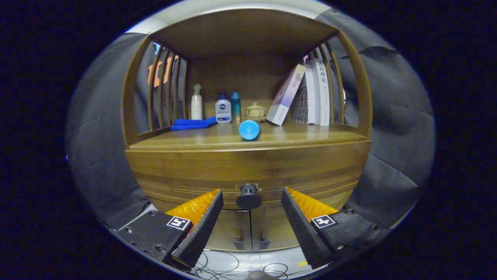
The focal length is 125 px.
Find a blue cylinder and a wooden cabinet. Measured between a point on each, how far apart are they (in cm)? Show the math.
Blue cylinder: pixel (249, 129), depth ~ 18.9 cm
Wooden cabinet: pixel (248, 167), depth ~ 18.2 cm
Gap in the image plane ~ 6.4 cm
Depth gap = 18.9 - 18.2 = 0.7 cm
Straight-line distance = sqrt(gap in the image plane**2 + depth gap**2) = sqrt(6.4**2 + 0.7**2) = 6.4 cm
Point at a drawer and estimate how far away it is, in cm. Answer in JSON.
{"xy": [193, 182], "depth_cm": 18.7}
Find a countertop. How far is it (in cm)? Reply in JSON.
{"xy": [311, 137], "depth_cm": 20.6}
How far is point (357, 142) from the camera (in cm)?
18.3
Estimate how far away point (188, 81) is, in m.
0.441
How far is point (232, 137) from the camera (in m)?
0.221
